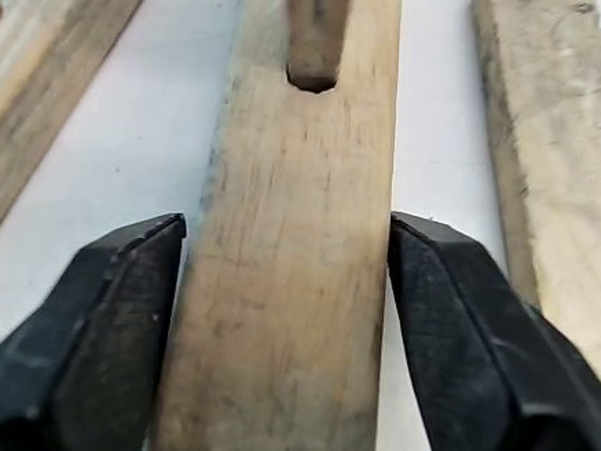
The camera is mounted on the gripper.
What's the distance to the separate wooden bar @ (576, 198) from the camera position (cm)?
9.6

Find the depth of the spot at (367, 226). [cm]
9.0

how far away is the spot at (244, 21) from the separate wooden bar @ (576, 198)
[cm]
9.0

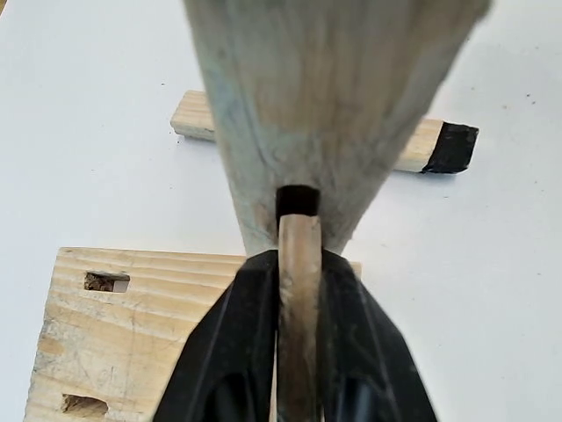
What's the distance to the spot at (409, 277) from the camera position (cm)?
18.3

Find the depth of the thin pale wooden crossbar @ (299, 251). [cm]
7.5

how far away is the thin pale wooden crossbar @ (299, 251) from the spot at (459, 285)
[cm]
15.5

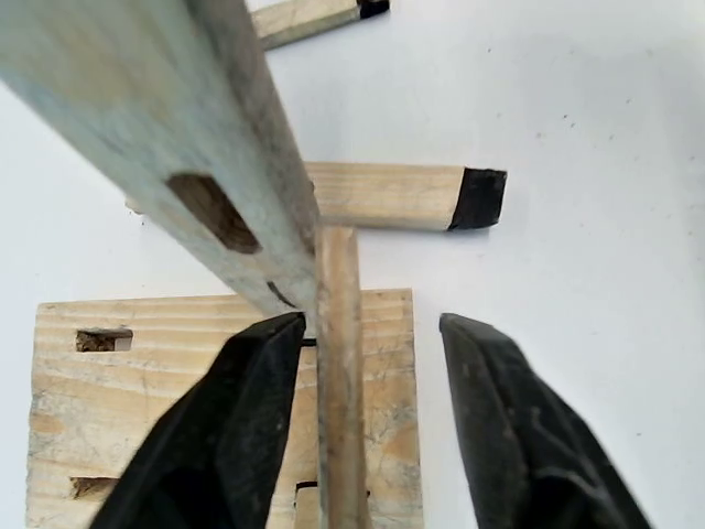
What's the distance to the thin crossbar @ (339, 365) from the camera position (cm)?
8.3

Find the depth of the spot at (561, 420). [cm]
6.0

how far away is the thin crossbar @ (339, 365) from the spot at (327, 18)
[cm]
25.9

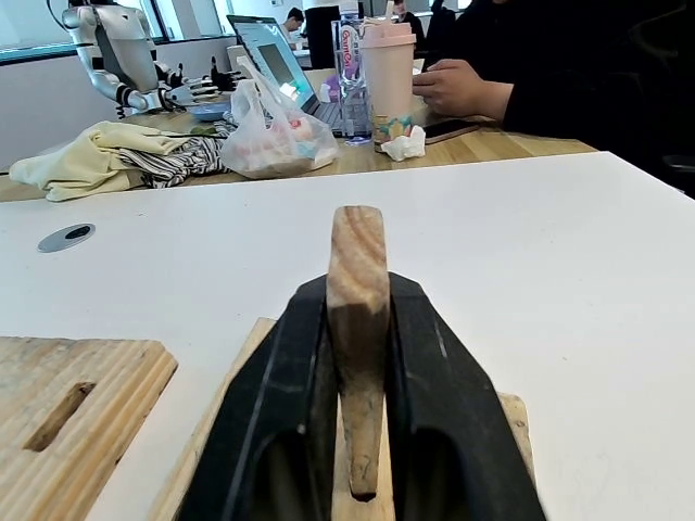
What's the distance to the crossbar @ (356, 243) from the camera position (cm)?
7.7

Find the depth of the spot at (138, 357). [cm]
18.5

how far away is the crossbar @ (356, 243) from the spot at (64, 193)
[cm]
51.2

